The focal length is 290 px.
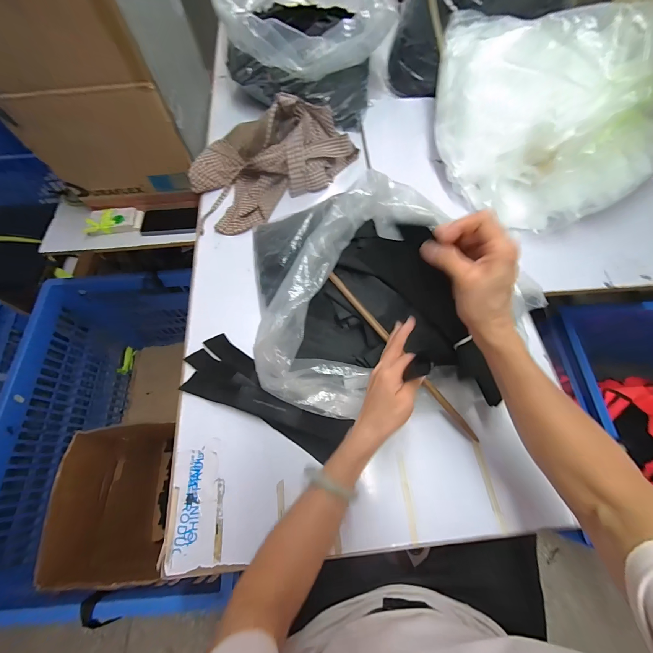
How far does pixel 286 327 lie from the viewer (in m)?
0.420

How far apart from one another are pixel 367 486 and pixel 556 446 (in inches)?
9.61

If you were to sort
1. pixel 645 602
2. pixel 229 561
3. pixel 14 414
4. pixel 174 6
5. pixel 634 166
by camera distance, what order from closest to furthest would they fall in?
pixel 645 602 → pixel 229 561 → pixel 634 166 → pixel 174 6 → pixel 14 414

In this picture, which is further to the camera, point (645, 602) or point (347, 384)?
point (347, 384)

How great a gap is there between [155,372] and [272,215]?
3.251 ft

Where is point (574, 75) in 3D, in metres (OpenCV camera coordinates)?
(0.403, -0.407, 0.472)

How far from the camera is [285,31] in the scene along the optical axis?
598 millimetres

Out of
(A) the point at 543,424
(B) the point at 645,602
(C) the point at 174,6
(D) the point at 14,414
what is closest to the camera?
(B) the point at 645,602

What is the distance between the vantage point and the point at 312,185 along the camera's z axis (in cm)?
63.7

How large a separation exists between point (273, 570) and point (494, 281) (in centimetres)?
36.1

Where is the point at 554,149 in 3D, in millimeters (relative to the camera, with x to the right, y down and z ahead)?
(377, -293, 481)

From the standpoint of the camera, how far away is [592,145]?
0.487 m

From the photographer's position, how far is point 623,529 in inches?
9.55

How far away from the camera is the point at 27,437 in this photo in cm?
78.5

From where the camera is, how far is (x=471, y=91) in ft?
1.706

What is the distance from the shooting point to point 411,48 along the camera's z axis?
0.714 m

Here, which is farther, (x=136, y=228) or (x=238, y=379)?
(x=136, y=228)

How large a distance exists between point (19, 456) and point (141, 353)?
1.741ft

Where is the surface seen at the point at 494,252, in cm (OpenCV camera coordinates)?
(15.9, -7.0, 27.5)

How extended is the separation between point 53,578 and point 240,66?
122.4cm

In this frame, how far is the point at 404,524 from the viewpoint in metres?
0.397

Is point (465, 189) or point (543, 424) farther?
point (465, 189)

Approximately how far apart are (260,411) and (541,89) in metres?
0.706
